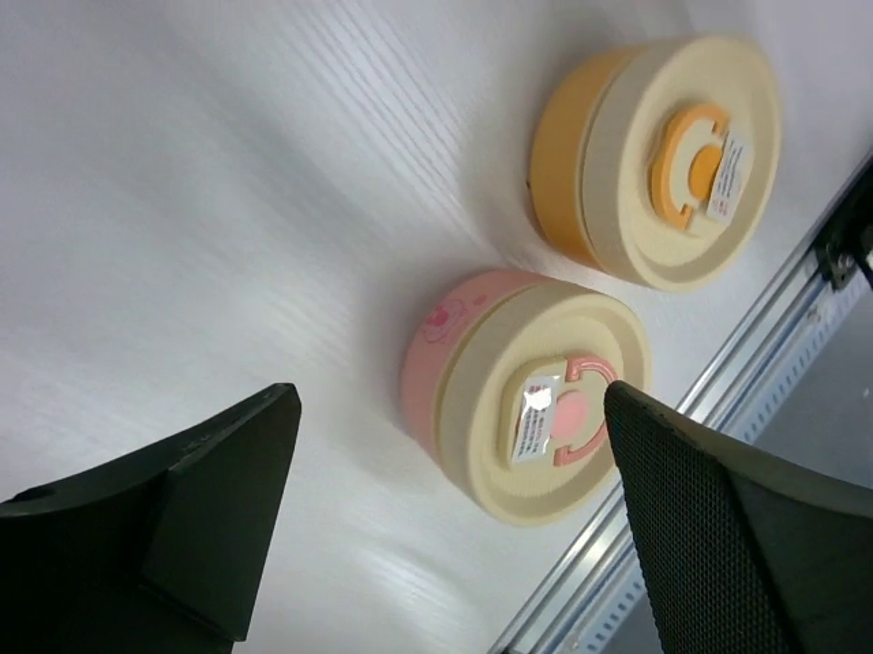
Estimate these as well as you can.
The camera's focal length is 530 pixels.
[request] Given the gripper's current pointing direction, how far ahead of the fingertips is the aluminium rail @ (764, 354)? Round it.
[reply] 19 centimeters
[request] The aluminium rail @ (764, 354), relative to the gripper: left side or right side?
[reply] right
